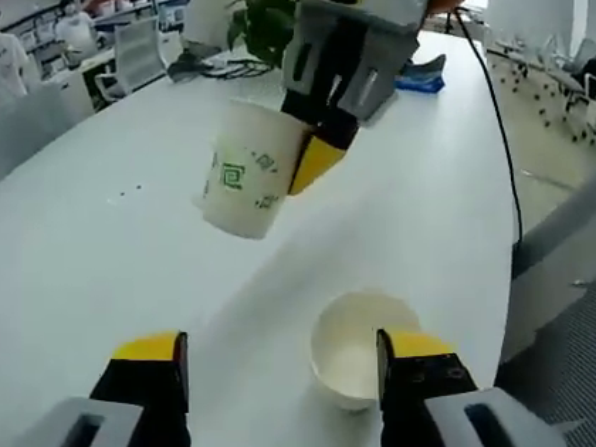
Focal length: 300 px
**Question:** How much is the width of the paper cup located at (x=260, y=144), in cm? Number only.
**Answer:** 5

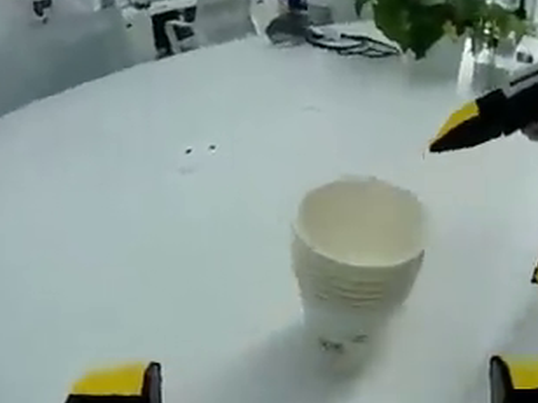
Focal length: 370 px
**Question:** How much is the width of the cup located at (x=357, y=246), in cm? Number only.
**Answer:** 6

